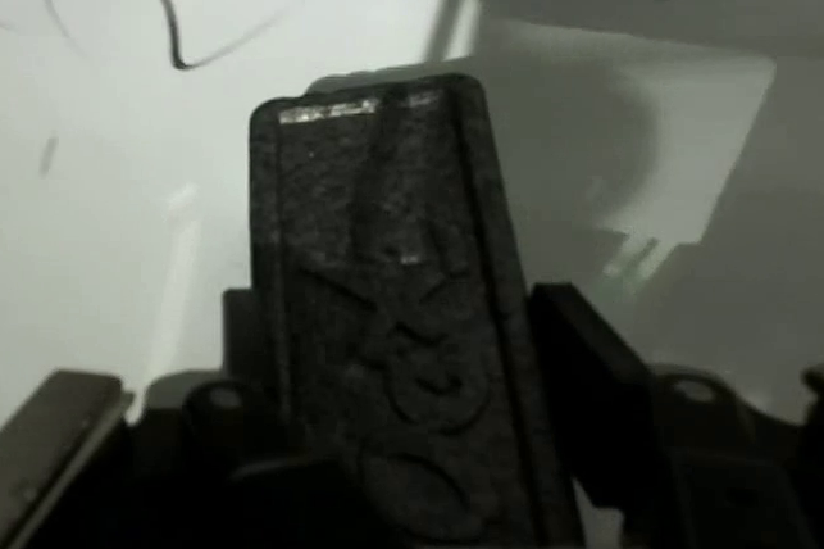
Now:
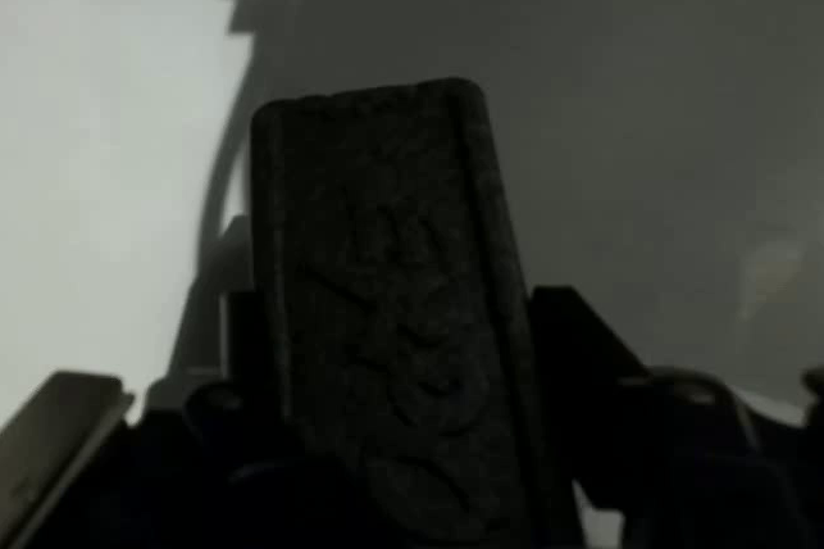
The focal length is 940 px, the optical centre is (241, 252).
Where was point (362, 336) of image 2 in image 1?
moved
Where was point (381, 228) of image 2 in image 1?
moved
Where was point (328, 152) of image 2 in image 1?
moved
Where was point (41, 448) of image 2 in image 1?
on the gripper
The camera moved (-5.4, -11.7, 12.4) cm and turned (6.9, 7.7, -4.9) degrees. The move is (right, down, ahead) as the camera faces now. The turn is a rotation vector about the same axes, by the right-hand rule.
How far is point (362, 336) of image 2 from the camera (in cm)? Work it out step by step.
Match in image 1: it moved, so can't triangulate
Estimated depth ≈ 15.7 cm
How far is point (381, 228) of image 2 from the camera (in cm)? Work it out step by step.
Match in image 1: it moved, so can't triangulate
Estimated depth ≈ 16.9 cm
